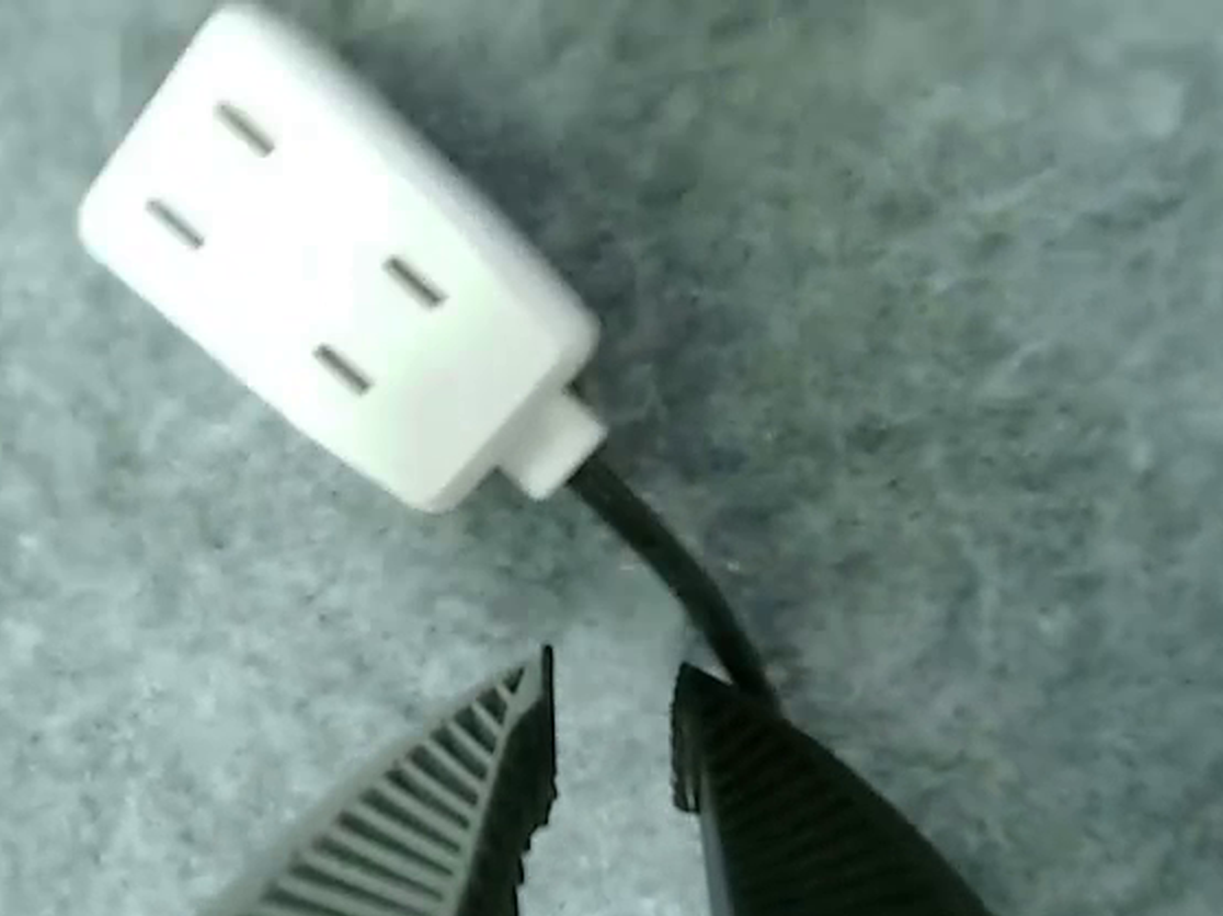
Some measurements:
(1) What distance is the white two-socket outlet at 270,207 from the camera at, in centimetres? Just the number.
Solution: 9.2
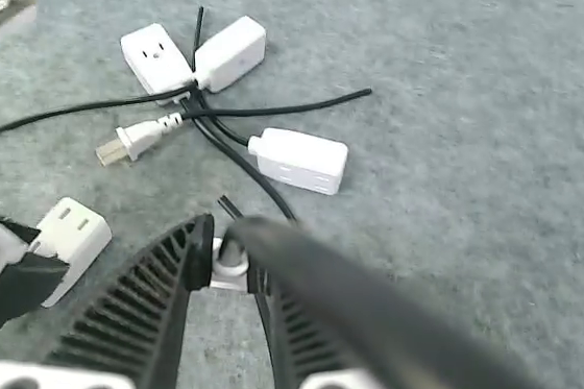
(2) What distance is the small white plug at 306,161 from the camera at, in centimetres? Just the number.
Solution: 27.3
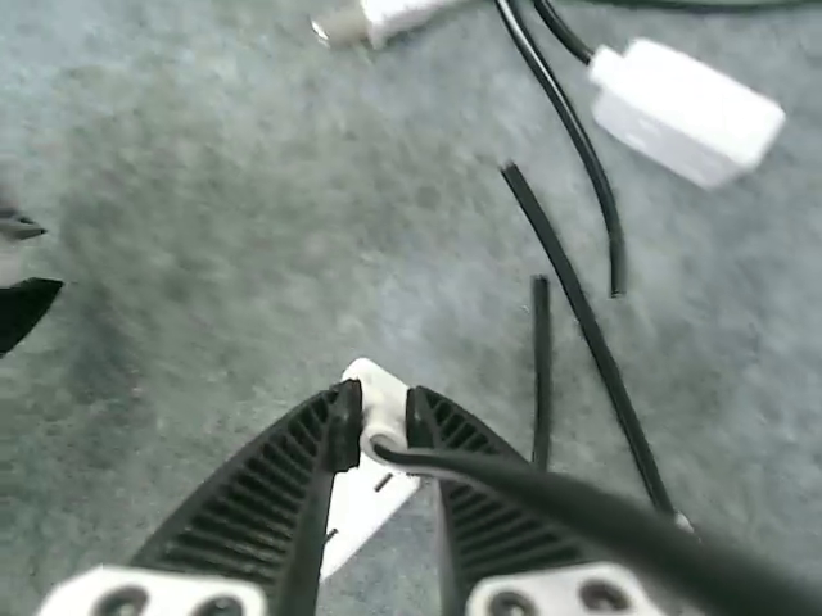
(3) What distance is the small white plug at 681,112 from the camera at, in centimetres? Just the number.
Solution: 17.3
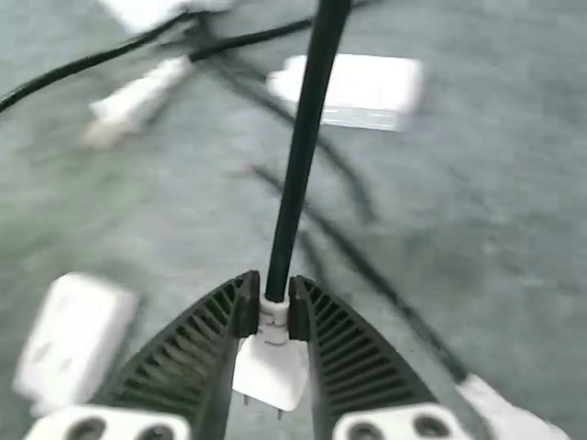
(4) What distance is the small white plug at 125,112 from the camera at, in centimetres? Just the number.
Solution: 19.3
